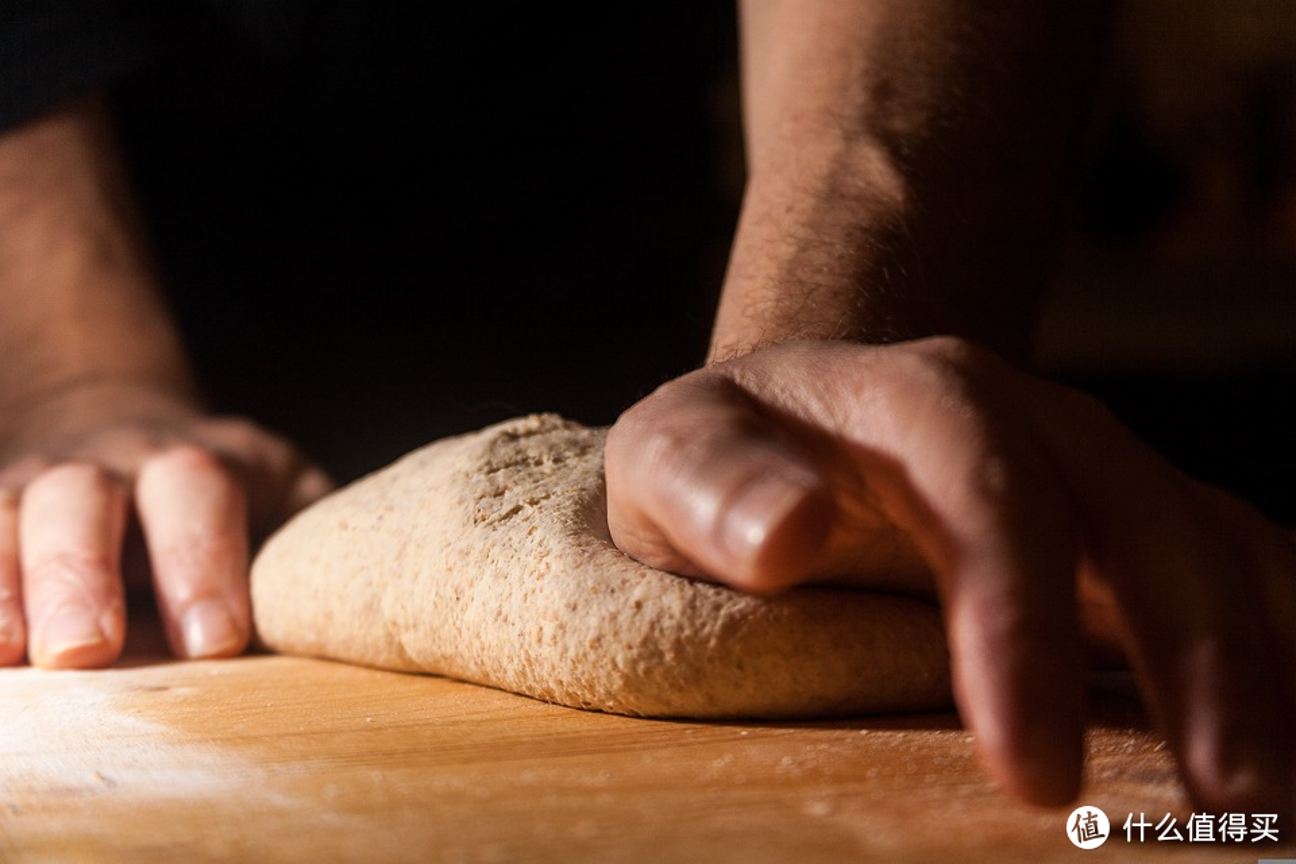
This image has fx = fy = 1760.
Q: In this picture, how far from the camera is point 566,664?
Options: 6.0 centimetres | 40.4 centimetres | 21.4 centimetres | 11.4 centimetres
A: 40.4 centimetres
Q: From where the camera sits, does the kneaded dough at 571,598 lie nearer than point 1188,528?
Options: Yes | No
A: No
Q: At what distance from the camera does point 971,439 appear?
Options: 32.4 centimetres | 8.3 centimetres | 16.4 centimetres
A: 32.4 centimetres
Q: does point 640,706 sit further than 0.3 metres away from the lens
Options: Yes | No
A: Yes
